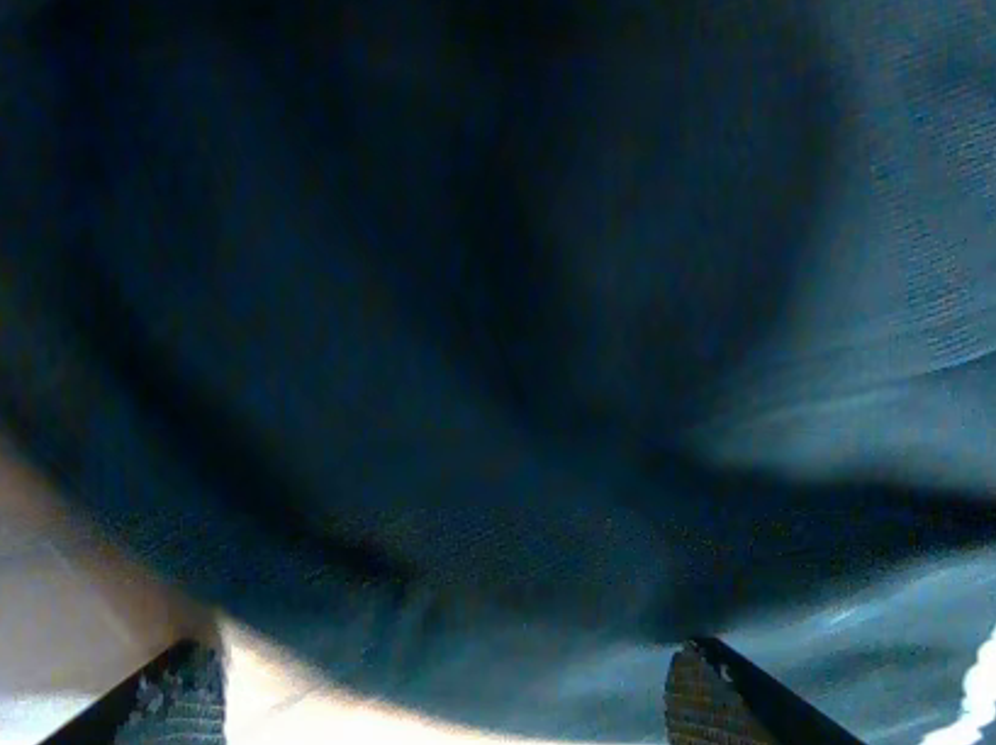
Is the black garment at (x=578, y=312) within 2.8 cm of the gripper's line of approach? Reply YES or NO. NO
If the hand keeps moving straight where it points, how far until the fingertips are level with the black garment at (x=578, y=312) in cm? 1.7 cm
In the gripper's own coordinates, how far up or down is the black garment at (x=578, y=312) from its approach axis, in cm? up by 4.1 cm
